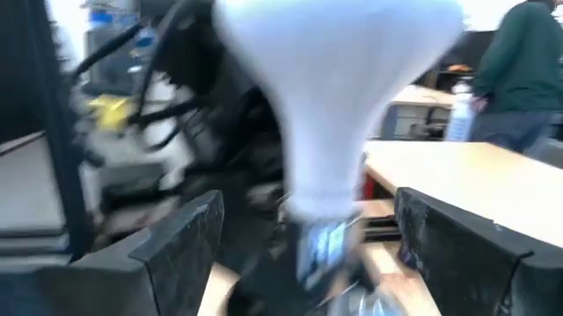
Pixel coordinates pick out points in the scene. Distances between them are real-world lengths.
What's the as-the-crow-flies distance from the point at (x=385, y=158) to the point at (x=445, y=185)?
=> 20.7 cm.
Please estimate how far the point at (x=478, y=248) lies from the point at (x=540, y=206).
=> 86.8 cm.
Where along the depth axis is the point at (x=401, y=147), counting from the camera?
=> 103.9 cm.
dist the point at (x=401, y=147) to the point at (x=427, y=262)?
=> 103.2 cm.
closer to camera: the point at (x=445, y=185) or the point at (x=478, y=248)?
=> The point at (x=478, y=248).
Tell me if the point at (x=427, y=262) is farther away than the point at (x=500, y=301).
=> Yes.
